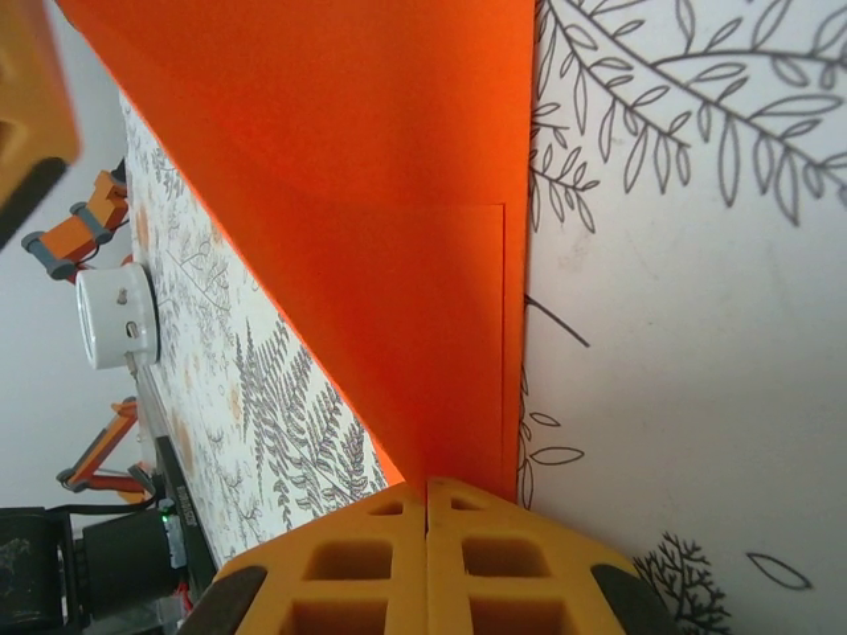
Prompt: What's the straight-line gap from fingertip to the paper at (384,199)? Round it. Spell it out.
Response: five centimetres

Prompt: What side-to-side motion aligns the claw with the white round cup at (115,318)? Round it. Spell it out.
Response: left: twenty-four centimetres

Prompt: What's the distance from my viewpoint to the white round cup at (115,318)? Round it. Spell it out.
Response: forty centimetres

